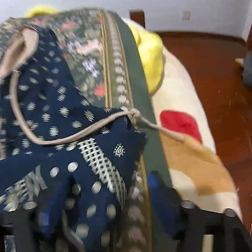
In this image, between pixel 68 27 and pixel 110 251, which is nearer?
pixel 110 251

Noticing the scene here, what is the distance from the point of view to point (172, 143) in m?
0.190

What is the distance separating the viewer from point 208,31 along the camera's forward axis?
51.12 inches

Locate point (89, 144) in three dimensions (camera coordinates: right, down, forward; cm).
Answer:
(-3.3, 1.6, 13.5)

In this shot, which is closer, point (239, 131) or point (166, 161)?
point (166, 161)

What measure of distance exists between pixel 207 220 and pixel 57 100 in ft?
0.642

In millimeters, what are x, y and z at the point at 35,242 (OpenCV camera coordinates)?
(-36, 48, 43)

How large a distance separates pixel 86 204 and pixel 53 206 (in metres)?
0.037

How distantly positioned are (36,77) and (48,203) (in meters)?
0.197

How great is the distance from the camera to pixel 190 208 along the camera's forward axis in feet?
0.230

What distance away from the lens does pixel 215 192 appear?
0.146 meters

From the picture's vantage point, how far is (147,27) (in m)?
1.255

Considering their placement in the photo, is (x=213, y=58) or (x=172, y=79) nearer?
(x=172, y=79)

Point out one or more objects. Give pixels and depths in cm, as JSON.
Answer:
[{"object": "beige drawstring", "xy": [81, 134], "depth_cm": 15.2}, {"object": "yellow cushion", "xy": [149, 52], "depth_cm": 26.8}, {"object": "cream blanket", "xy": [190, 154], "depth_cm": 18.3}]

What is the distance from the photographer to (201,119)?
29.5 centimetres

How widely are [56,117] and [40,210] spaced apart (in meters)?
0.128

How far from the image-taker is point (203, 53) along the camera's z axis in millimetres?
1173

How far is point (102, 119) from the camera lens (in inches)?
6.61
